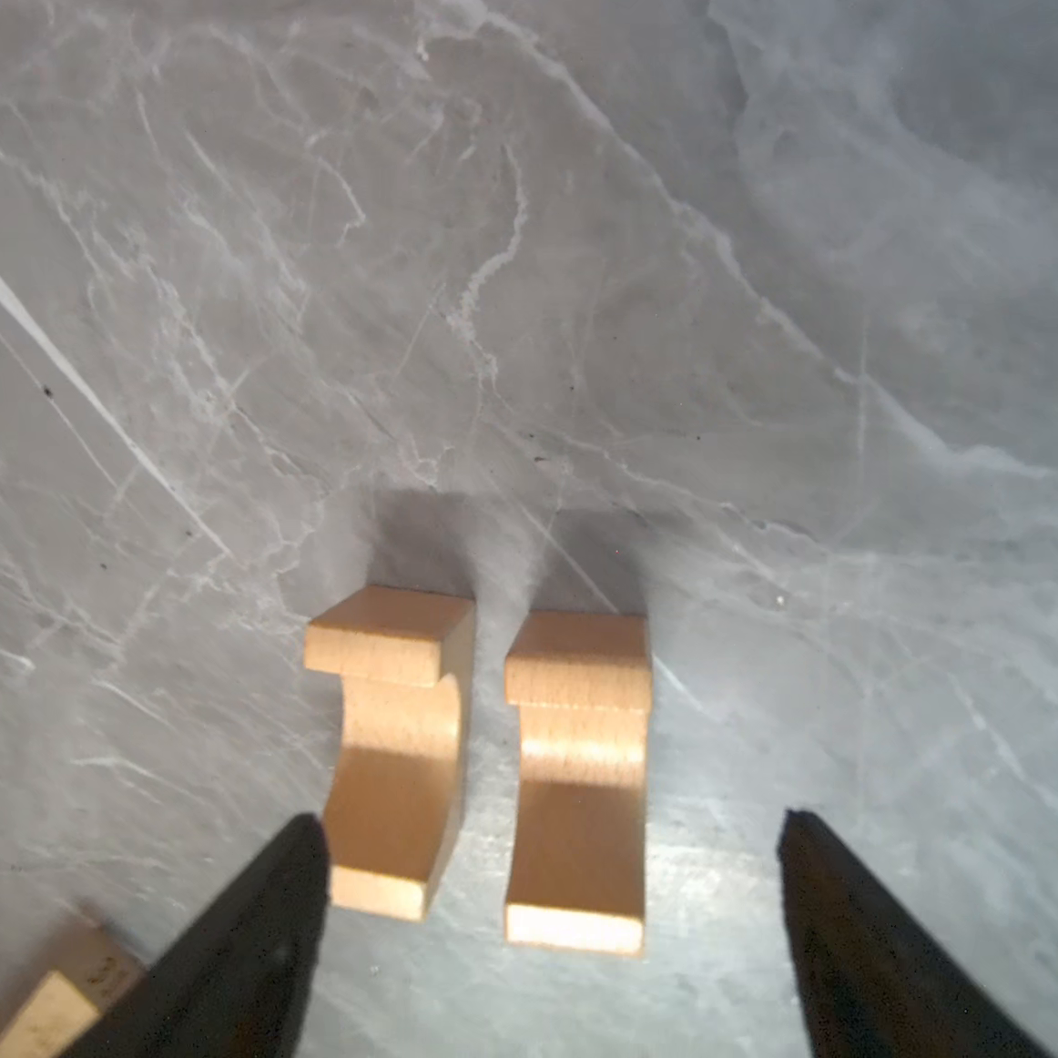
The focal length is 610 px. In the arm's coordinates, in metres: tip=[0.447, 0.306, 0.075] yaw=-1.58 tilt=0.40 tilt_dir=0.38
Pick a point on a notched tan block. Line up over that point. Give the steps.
Notched tan block: pixel (581, 657)
Spot straight below the gripper: (576, 715)
Offset right in the image ≈ 0.003 m
Offset up in the image ≈ 0.018 m
Image right, in the arm's axes = (cos(yaw), sin(yaw)) = (cos(-1.58), sin(-1.58)) = (-0.009, -1.000)
Image up, in the arm's axes = (-sin(yaw), cos(yaw)) = (1.000, -0.009)
Move = offset right × image right + offset up × image up = 0.003 × (-0.009, -1.000) + 0.018 × (1.000, -0.009) = (0.018, -0.003) m
Target = tip + move = (0.447, 0.306) + (0.018, -0.003) = (0.465, 0.303) m
Distance to move = √(0.018² + (-0.003)²) = 0.018 m
Lined up already (within 0.02 m)? 0.018 < 0.02, so yes
